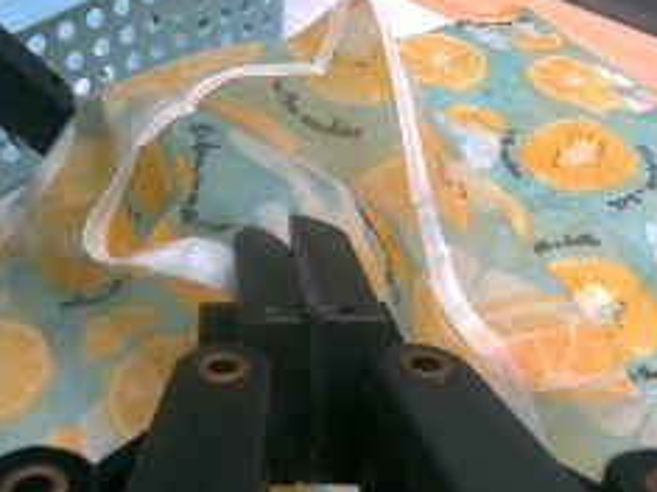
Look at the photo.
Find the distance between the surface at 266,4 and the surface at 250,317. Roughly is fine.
29 cm
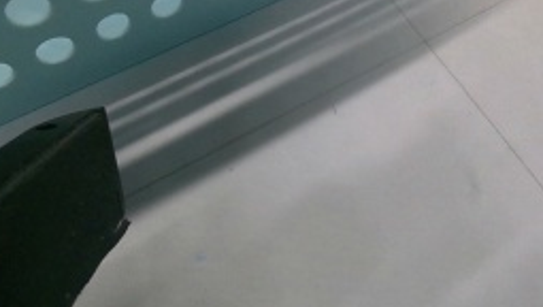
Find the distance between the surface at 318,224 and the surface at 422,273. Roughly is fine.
3 cm
